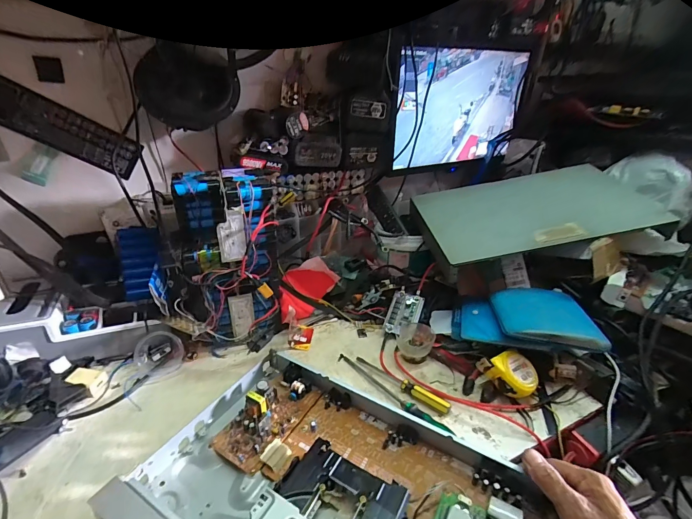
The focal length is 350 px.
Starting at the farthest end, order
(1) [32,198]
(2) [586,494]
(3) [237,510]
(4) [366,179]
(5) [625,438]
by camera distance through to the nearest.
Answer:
1. (4) [366,179]
2. (1) [32,198]
3. (5) [625,438]
4. (3) [237,510]
5. (2) [586,494]

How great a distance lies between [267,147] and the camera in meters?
0.67

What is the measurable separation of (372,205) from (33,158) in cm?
61.6

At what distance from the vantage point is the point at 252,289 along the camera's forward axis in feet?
1.97

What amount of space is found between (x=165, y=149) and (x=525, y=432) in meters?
0.76

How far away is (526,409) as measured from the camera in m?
0.52

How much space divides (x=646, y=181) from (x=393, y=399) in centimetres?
70.8

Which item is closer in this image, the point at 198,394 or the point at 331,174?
the point at 198,394

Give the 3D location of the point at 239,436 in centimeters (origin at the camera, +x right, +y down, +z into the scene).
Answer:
(-13.7, 22.6, 44.9)

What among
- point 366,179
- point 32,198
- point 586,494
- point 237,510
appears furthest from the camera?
point 366,179

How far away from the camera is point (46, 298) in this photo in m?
0.57

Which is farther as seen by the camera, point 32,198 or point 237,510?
point 32,198

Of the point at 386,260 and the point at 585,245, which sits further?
the point at 386,260

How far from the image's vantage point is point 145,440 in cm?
46.8

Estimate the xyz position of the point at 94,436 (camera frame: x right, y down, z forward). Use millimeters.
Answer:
(-335, 236, 467)

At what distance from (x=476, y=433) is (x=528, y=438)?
0.07m

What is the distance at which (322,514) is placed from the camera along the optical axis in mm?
385

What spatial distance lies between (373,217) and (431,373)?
14.32 inches

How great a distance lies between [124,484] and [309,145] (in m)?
0.59

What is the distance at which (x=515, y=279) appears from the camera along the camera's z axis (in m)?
0.64

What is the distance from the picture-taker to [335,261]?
0.75 m

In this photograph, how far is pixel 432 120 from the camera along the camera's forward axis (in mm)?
839

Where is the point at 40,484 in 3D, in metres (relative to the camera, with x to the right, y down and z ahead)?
(-0.362, 0.266, 0.416)
